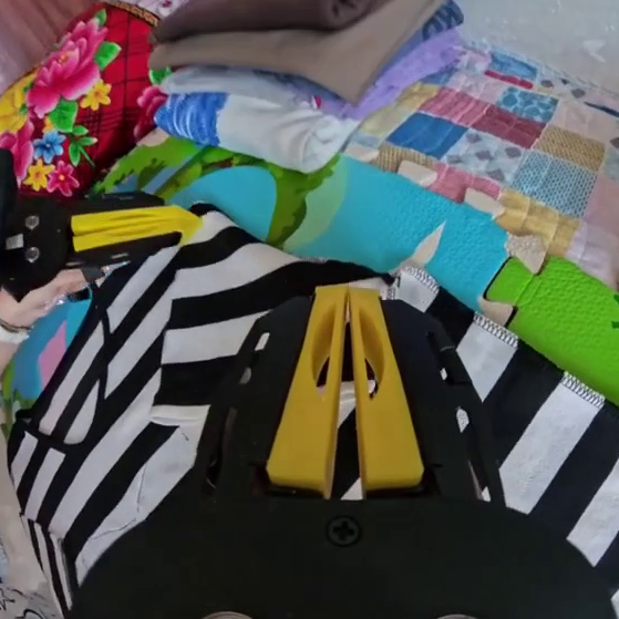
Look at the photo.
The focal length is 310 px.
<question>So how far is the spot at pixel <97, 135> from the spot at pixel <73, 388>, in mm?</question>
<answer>Estimated: 552 mm.</answer>
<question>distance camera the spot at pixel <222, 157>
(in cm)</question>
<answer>I'd estimate 47.1 cm.</answer>
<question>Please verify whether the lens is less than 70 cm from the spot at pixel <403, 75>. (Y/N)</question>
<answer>Y</answer>
